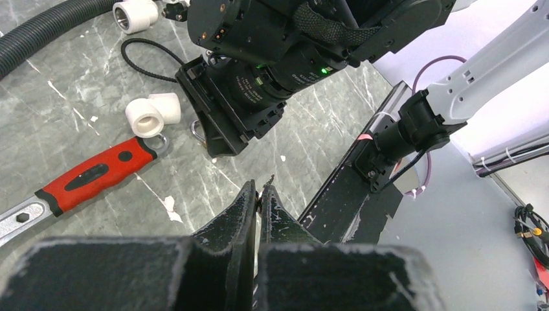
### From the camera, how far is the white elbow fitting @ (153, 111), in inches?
That's 11.9 in.

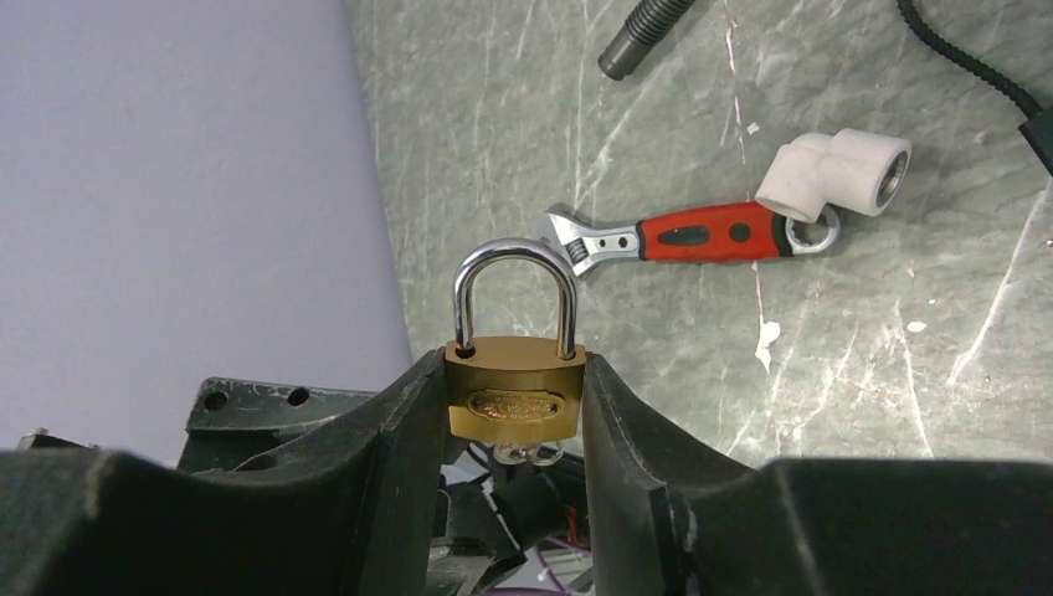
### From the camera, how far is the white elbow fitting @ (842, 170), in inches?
That's 10.2 in.

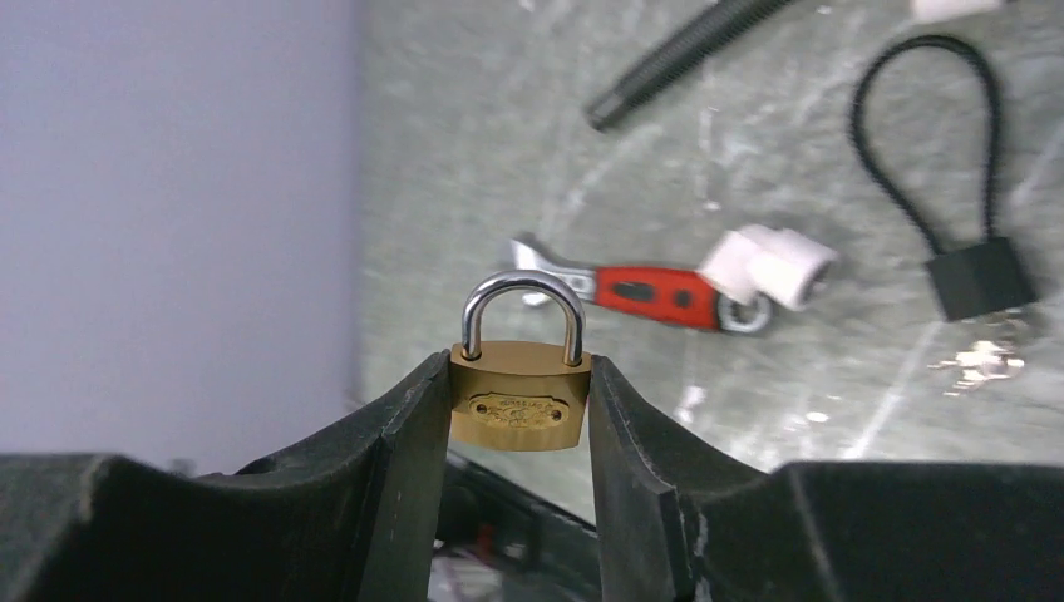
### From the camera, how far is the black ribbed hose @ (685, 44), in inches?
That's 13.3 in.

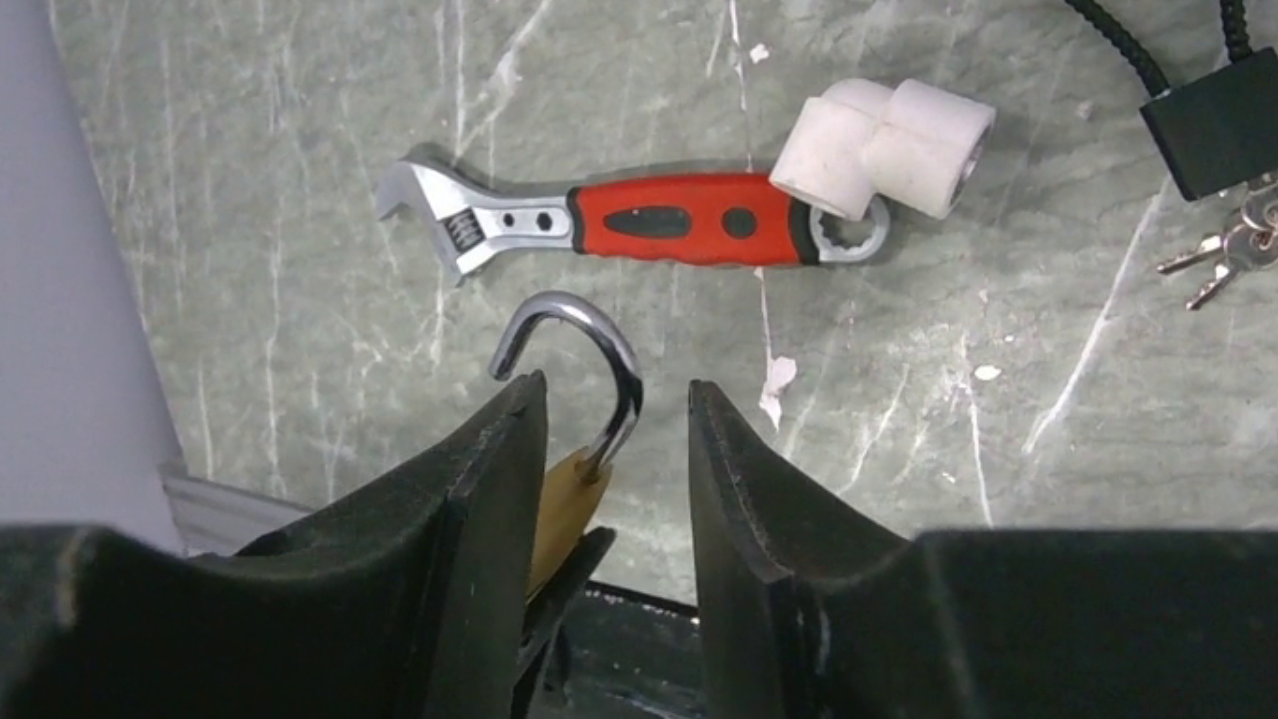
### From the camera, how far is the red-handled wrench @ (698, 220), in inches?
That's 12.4 in.

